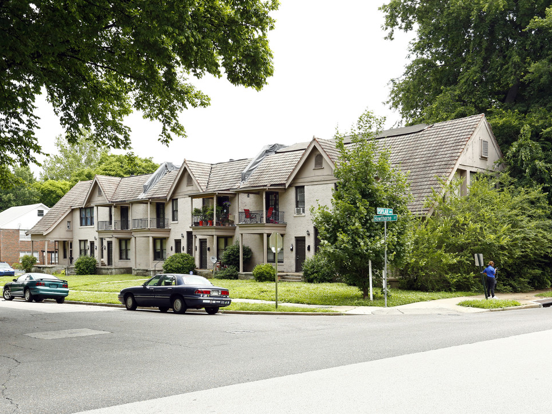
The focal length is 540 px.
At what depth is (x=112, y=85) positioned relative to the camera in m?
18.3

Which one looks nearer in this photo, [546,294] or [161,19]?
[161,19]

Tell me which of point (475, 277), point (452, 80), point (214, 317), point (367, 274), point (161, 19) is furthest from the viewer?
point (452, 80)

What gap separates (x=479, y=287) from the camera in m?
25.4

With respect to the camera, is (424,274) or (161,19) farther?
(424,274)

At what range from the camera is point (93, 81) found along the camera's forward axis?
58.0 ft

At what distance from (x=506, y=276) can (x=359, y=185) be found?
11.1 meters

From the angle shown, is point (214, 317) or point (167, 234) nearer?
point (214, 317)

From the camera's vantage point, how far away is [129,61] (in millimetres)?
16281

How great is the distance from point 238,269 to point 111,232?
1550cm

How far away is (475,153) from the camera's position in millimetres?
31547

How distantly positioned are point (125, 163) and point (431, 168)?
5414 cm

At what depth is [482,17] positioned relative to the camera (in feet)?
117

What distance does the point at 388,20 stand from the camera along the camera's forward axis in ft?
136

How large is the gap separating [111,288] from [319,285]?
11448 mm

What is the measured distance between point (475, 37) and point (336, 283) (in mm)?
20191

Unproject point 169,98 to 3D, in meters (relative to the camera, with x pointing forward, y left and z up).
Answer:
(18.11, 3.61, 3.67)

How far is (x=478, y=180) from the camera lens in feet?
95.2

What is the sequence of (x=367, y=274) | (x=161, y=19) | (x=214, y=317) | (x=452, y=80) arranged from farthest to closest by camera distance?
1. (x=452, y=80)
2. (x=367, y=274)
3. (x=214, y=317)
4. (x=161, y=19)

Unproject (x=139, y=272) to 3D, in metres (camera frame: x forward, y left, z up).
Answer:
(42.44, 10.83, -5.18)

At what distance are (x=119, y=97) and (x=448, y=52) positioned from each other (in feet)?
96.2

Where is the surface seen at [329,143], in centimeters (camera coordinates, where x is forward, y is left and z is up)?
(3409, -339, 404)

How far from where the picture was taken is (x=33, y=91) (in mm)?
15852
